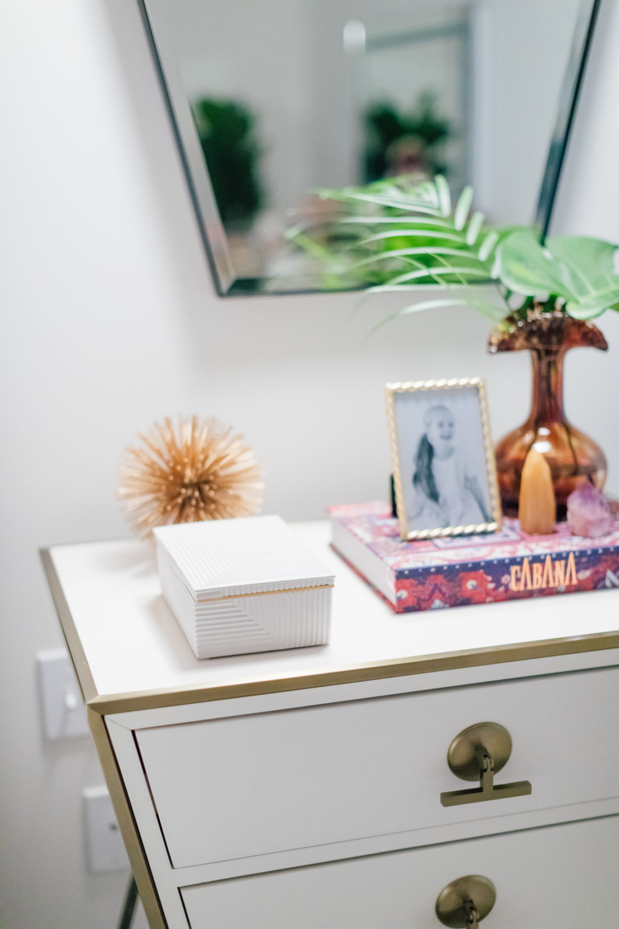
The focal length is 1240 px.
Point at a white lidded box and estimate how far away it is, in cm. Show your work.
Location: (244, 585)
Opposite edges: (157, 557), (330, 613)
Apparent size = sqrt((330 - 157)^2 + (613 - 557)^2) = 182 px
True size ≈ 17.0 cm
Distance = focal length * true size / apparent size = 1240 * 17.0 / 182 = 115.8 cm
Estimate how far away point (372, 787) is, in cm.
116.2
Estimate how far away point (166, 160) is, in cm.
149.6
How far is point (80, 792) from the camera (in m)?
1.621
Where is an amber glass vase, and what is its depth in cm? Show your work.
Location: (547, 409)
Opposite edges: (546, 312), (559, 518)
Apparent size = sqrt((559 - 546)^2 + (518 - 312)^2) = 206 px
True size ≈ 23.4 cm
Distance = focal length * true size / apparent size = 1240 * 23.4 / 206 = 140.9 cm
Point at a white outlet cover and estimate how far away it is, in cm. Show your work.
Location: (59, 696)
Opposite edges: (50, 648), (68, 737)
Apparent size = sqrt((68 - 50)^2 + (737 - 648)^2) = 91 px
True size ≈ 11.6 cm
Distance = focal length * true size / apparent size = 1240 * 11.6 / 91 = 158.1 cm
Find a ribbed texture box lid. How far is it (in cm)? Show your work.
Location: (240, 557)
Opposite edges: (157, 544), (331, 571)
Apparent size = sqrt((331 - 157)^2 + (571 - 544)^2) = 176 px
True size ≈ 17.0 cm
Distance = focal length * true size / apparent size = 1240 * 17.0 / 176 = 119.8 cm
